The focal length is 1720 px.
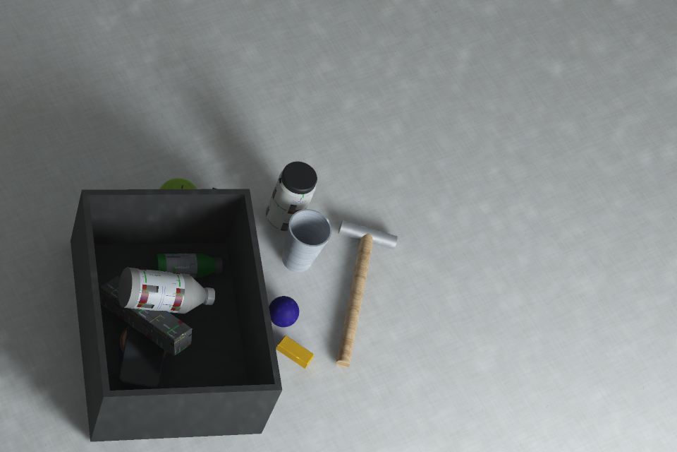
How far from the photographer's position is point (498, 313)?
327.4 cm

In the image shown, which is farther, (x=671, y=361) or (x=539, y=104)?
(x=539, y=104)

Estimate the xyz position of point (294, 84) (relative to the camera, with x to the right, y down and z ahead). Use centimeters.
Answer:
(-8.8, -28.3, 344.8)

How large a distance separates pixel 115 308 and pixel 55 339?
0.388 ft

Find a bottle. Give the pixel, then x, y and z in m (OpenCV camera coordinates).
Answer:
[188,264], at (-0.270, 0.069, 3.105)

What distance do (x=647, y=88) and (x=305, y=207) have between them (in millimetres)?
905

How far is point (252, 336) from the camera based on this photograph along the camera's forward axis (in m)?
3.021

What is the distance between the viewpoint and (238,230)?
311.7cm

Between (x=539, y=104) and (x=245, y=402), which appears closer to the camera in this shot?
(x=245, y=402)

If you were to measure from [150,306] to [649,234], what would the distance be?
1082mm

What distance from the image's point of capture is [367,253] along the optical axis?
3.242 m

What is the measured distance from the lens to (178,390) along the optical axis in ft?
9.282

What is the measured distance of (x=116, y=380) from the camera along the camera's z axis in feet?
9.837

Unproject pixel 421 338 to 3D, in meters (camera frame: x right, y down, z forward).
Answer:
(0.154, 0.209, 3.201)

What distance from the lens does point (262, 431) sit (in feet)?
9.864

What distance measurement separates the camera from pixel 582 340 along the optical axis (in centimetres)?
328.9

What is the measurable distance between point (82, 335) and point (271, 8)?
2.917ft

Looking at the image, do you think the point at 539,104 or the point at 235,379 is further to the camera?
the point at 539,104

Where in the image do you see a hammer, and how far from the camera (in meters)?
[358, 282], 3.203 meters
